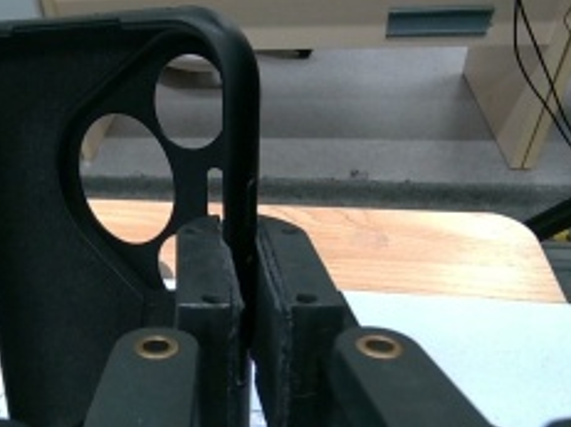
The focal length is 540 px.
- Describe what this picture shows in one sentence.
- A gripper pinches the edge of a black phone case with large camera cutouts, in front of a wooden and white surface with a grey floor and pale furniture behind.
- Figure out the depth difference between the point at (525,124) and the closer point at (458,334)
[cm] Use a full sentence.
- Along the depth axis, the point at (525,124) lies beyond the point at (458,334) by 117.4 cm.
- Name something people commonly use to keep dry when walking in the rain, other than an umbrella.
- People often wear a raincoat to keep dry in the rain.
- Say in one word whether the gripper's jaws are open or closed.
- Closed
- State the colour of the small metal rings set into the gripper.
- The small metal rings are a brassy gold colour.
